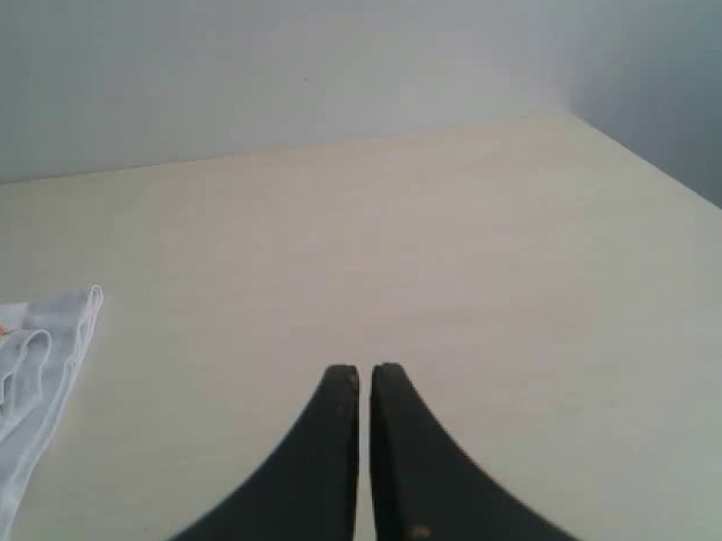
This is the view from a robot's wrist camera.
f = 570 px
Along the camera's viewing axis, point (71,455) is 0.33 m out.
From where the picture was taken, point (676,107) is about 0.75 m away.
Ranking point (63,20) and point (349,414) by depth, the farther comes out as point (63,20).
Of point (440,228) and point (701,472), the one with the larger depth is point (440,228).
